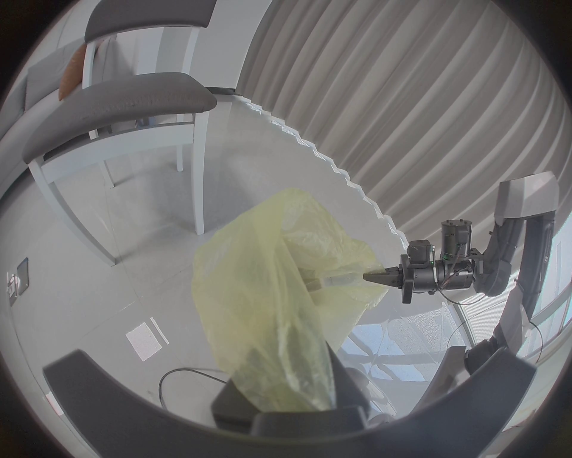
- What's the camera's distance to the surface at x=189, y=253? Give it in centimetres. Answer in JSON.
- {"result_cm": 46.4}
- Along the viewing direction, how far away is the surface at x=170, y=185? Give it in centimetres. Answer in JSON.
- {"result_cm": 56.2}
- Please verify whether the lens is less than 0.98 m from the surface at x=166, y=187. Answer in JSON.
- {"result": true}
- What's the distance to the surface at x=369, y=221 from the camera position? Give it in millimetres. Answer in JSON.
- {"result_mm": 1059}
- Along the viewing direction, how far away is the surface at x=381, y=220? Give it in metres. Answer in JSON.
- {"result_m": 1.164}
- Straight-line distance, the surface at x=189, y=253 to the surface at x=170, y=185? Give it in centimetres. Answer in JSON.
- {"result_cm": 34.1}
